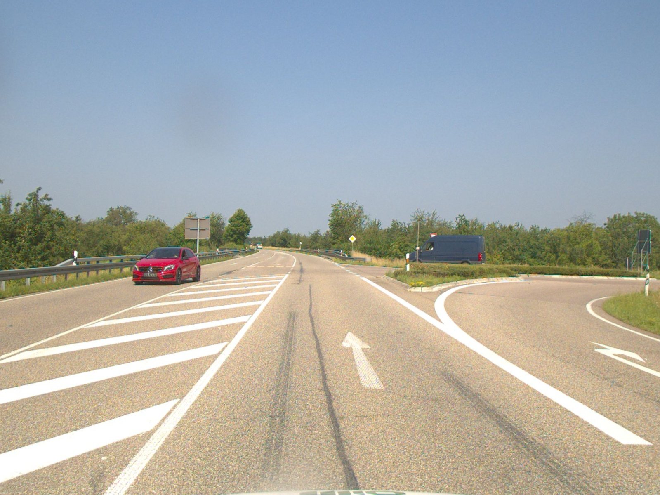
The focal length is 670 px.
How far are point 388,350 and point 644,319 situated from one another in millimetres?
9145

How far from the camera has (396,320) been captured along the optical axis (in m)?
14.7

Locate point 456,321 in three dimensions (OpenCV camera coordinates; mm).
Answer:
(2811, 1568, 14862)

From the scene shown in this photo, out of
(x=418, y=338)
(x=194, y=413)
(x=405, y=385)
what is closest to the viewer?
(x=194, y=413)

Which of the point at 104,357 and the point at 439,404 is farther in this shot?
the point at 104,357

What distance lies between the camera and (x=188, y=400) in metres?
6.72

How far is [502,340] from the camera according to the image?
38.9 feet

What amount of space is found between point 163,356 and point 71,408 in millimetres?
3130

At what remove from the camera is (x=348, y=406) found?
6.64 meters

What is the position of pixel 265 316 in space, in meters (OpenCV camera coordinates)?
(-1.47, 1.48, 14.98)

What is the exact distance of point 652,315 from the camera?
18938 millimetres

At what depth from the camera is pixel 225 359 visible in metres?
9.27

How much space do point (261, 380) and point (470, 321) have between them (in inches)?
317

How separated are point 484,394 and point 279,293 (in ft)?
50.7

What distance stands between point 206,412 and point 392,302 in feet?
44.4

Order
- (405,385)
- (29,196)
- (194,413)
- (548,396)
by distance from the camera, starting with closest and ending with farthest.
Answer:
(194,413) → (548,396) → (405,385) → (29,196)

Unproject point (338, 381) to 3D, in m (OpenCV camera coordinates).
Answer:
(0.11, 1.50, 7.83)

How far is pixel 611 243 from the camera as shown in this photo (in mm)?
60926

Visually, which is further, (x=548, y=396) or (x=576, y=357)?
(x=576, y=357)

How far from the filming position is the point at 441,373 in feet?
28.0

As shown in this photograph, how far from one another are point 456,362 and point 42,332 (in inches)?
284

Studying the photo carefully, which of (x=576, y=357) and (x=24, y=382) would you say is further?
(x=576, y=357)

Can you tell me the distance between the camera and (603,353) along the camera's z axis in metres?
10.9
